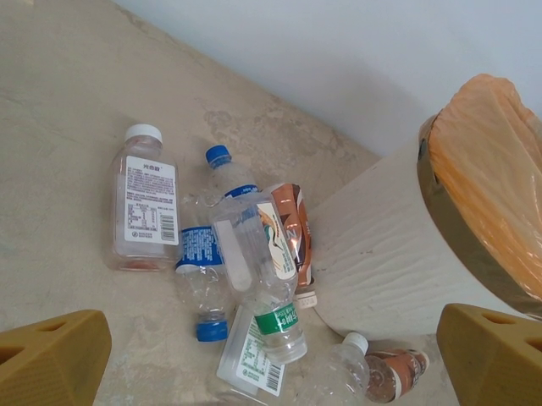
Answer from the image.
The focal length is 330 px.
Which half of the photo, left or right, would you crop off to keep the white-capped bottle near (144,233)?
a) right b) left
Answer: a
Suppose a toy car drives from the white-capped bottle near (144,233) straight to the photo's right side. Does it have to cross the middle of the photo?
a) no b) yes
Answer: b
